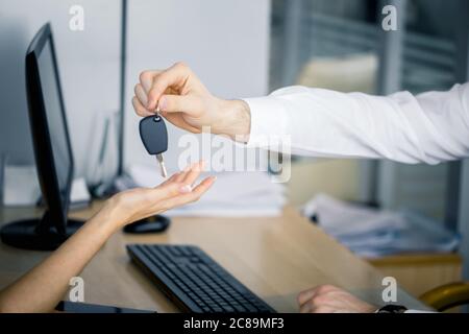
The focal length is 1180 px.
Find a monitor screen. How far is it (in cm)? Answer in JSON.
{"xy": [54, 119], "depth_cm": 187.5}
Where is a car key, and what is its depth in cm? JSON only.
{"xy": [154, 138], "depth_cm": 158.9}
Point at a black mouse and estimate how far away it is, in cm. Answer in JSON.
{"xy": [149, 225], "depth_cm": 207.5}
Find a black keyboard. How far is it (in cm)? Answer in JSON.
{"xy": [195, 280], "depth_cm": 175.9}
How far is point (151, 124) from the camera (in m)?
1.584
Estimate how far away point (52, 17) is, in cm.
182.4
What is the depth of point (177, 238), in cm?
206.3
